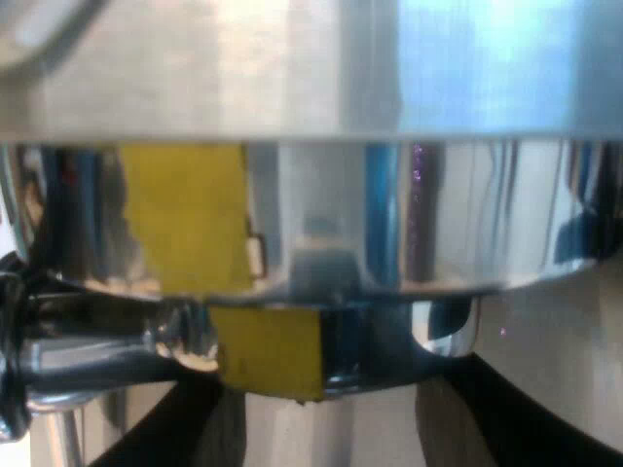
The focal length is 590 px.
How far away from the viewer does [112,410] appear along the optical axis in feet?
0.586

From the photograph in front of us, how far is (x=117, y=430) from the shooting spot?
180 mm

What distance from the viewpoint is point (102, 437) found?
0.591 ft

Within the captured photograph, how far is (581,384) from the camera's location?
0.162 meters

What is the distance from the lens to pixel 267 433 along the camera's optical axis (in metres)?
0.178

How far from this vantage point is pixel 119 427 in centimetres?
17.9

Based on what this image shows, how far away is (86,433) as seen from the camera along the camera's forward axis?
0.181 m

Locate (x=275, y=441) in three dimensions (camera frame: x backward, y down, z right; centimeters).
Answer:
(-17.9, 5.9, -1.3)

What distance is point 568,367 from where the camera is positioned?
0.533ft

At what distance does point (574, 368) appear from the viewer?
16.2 centimetres
